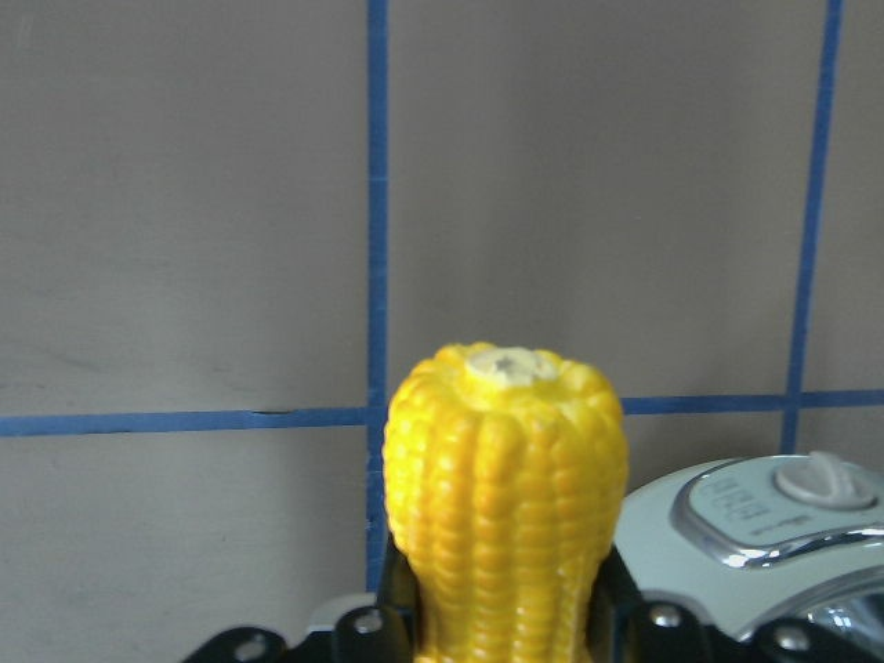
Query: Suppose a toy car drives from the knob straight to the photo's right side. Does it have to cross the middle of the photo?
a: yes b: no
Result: b
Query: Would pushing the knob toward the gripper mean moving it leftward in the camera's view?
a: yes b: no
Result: a
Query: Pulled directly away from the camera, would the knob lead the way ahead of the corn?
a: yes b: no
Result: a
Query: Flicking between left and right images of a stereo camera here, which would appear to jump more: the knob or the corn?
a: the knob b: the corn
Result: b
